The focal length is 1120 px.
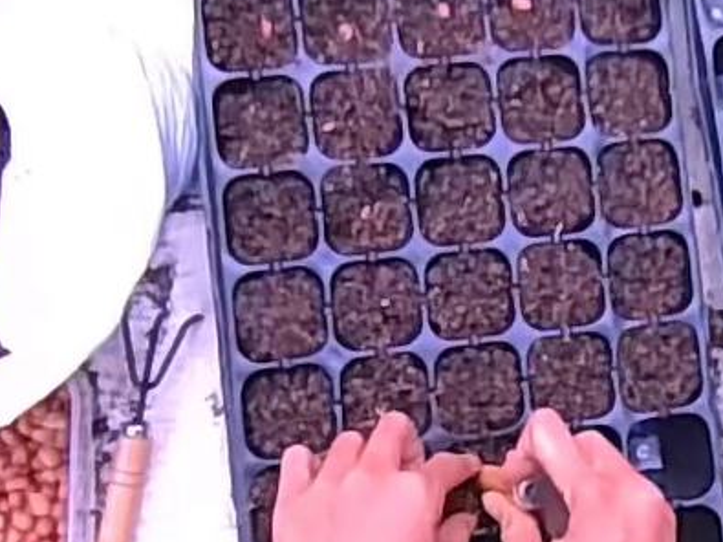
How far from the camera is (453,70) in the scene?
622 mm

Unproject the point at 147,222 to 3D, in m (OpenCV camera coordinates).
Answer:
(-0.098, -0.022, 0.528)

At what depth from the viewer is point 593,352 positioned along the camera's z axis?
0.614m

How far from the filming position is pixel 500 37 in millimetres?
623

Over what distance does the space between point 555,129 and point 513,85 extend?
3.4 cm

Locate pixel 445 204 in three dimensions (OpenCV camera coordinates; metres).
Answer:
(0.048, -0.037, 0.619)

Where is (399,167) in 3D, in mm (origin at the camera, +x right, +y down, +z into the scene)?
(22, -57, 618)

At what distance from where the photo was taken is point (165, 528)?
0.636 meters

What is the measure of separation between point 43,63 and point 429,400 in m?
0.260

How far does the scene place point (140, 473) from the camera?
624 mm

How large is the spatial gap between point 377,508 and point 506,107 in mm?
241

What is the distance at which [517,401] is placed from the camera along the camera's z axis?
24.03 inches

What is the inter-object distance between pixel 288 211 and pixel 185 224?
0.221 ft

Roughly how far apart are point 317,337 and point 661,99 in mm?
238

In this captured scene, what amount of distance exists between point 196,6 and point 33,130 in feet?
0.428

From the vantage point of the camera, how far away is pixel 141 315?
2.074 feet

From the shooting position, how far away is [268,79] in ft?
2.021

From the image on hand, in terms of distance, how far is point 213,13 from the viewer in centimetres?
61.4
